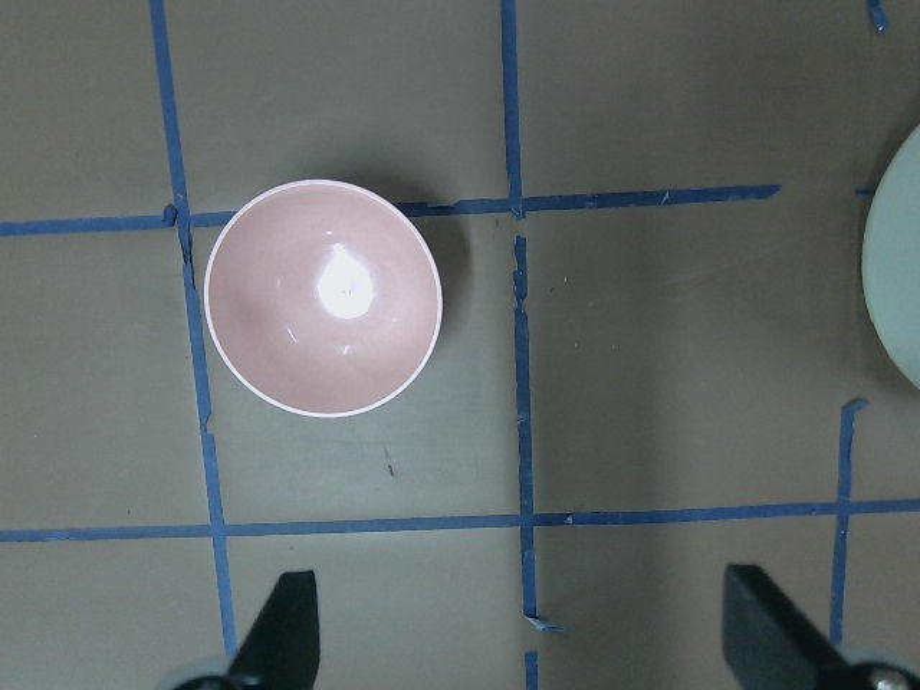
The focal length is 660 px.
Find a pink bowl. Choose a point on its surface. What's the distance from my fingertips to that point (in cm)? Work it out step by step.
Where the fingertips would meet: at (515, 586), depth: about 16.0 cm
Pink bowl: at (324, 283), depth: about 47.7 cm
Ahead = object depth - fingertip depth = 47.7 - 16.0 = 31.7 cm
Right of the fingertips: about -11.4 cm
Down from the fingertips: about -10.1 cm
Straight-line distance = sqrt(ahead^2 + right^2 + down^2) = sqrt(31.7^2 + (-11.4)^2 + (-10.1)^2) = 35.2 cm
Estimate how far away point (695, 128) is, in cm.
45.9
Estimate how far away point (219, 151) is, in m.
0.469
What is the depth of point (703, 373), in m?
0.489
